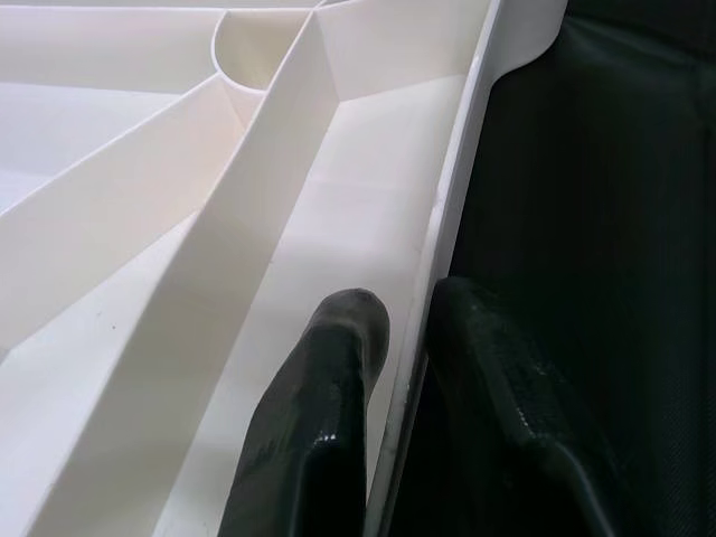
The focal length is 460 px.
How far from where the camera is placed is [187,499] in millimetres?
121

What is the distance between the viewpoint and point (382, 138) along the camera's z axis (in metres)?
0.18

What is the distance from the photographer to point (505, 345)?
67 millimetres

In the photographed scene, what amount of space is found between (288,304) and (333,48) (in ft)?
0.35

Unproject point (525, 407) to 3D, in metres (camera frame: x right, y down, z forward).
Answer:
(0.021, 0.018, 0.058)

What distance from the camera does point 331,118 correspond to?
195 millimetres

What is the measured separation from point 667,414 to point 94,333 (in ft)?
0.59

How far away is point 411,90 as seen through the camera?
193 millimetres

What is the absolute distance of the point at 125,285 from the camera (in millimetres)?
168

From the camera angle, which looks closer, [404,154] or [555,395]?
[555,395]

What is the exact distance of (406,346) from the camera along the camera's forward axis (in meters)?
0.08

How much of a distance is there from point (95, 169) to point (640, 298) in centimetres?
17.7

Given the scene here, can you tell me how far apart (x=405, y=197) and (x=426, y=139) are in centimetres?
2.8

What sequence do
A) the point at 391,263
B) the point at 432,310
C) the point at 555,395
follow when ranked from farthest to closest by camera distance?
the point at 391,263
the point at 432,310
the point at 555,395

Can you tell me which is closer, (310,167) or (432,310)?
(432,310)

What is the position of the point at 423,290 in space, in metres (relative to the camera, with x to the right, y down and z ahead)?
(0.012, 0.004, 0.089)

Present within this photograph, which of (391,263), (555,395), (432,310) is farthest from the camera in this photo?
(391,263)

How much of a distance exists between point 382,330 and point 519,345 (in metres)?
0.03

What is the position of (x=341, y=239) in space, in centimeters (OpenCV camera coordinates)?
(-0.7, -1.0, 16.1)

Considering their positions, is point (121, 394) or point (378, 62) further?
point (378, 62)

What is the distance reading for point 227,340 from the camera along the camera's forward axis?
0.14 m

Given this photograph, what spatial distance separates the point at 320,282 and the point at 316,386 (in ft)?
0.29

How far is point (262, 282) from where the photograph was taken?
16.1 centimetres
